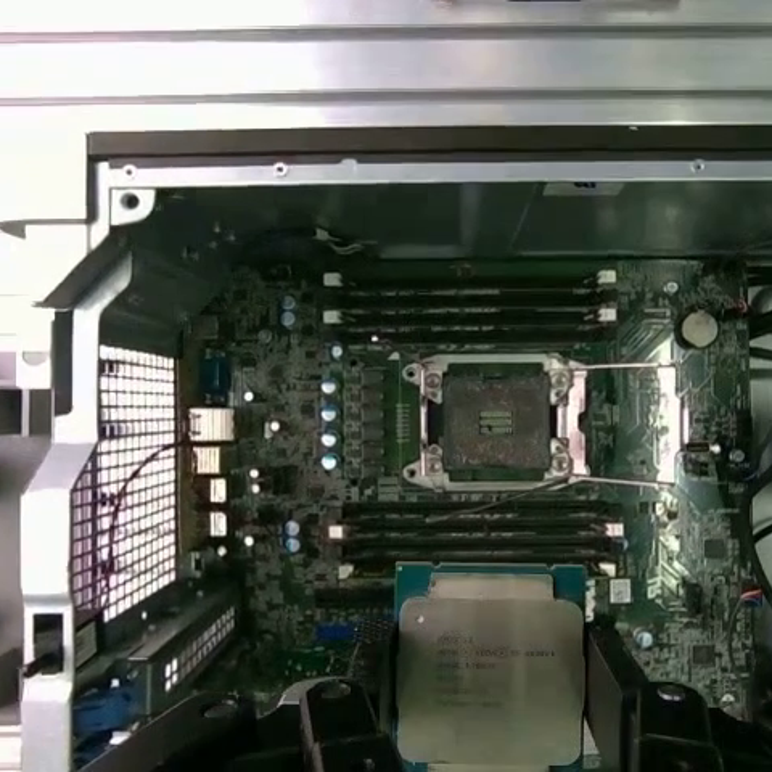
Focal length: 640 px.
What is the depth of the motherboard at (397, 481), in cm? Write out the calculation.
Physical span ≈ 28.5 cm
Edges: (194, 477), (718, 488)
Span in the image = sqrt((718 - 194)^2 + (488 - 477)^2) = 524 px
Distance from the camera = focal length * physical span / span in the image = 640 * 28.5 / 524 = 34.8 cm
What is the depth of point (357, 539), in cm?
34.7
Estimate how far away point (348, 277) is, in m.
0.353
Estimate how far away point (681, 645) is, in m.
0.352
